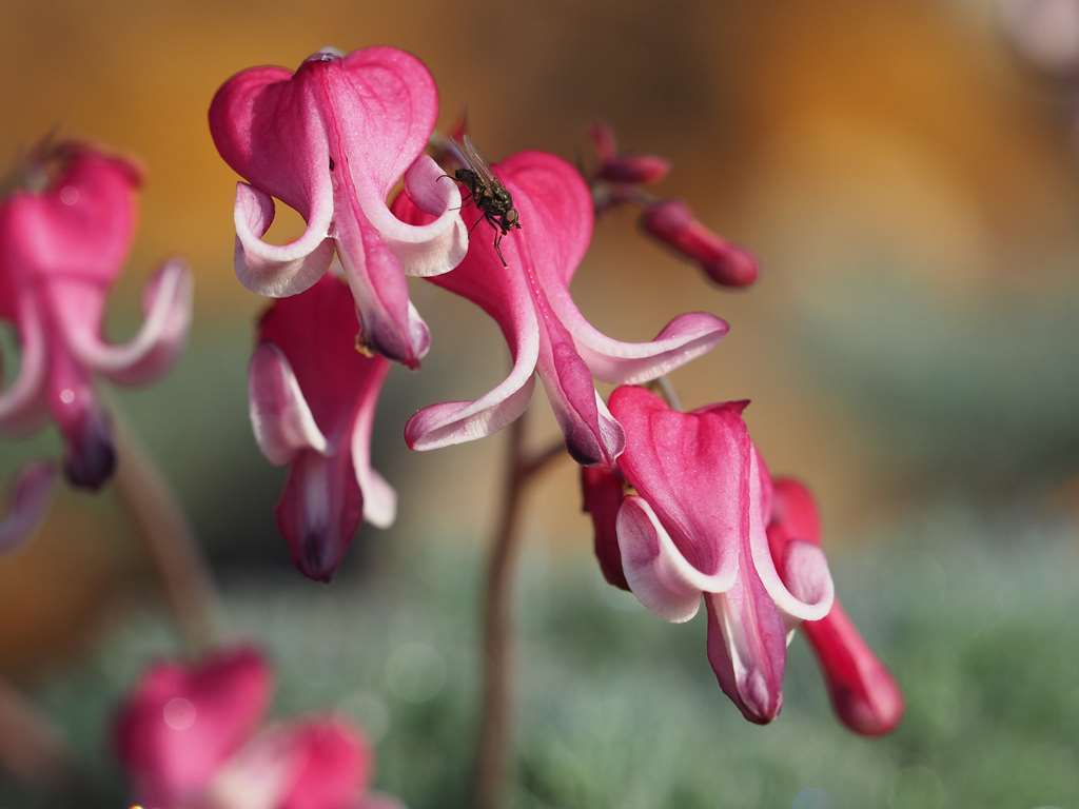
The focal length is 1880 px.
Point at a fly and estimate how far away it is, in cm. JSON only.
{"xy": [488, 194], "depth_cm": 11.7}
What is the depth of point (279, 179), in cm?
11.6
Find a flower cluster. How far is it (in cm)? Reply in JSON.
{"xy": [727, 554], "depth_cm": 11.3}
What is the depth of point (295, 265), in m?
0.112
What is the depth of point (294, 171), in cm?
11.6
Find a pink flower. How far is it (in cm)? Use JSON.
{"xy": [547, 320], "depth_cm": 11.6}
